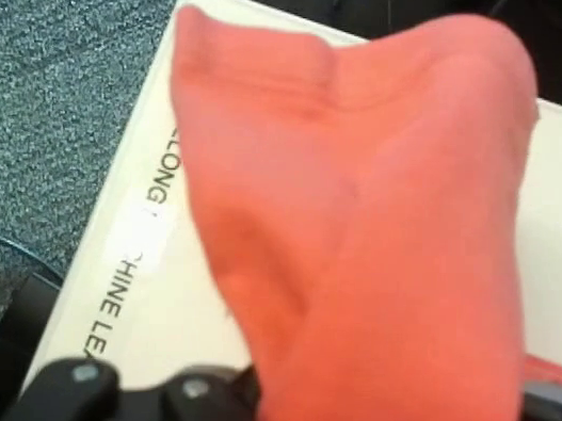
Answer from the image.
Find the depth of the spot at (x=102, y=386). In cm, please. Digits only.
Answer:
11.9
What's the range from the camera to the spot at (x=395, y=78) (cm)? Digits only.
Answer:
16.8
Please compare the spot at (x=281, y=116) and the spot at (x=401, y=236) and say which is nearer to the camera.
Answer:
spot at (x=401, y=236)
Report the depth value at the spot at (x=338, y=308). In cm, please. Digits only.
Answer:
13.3
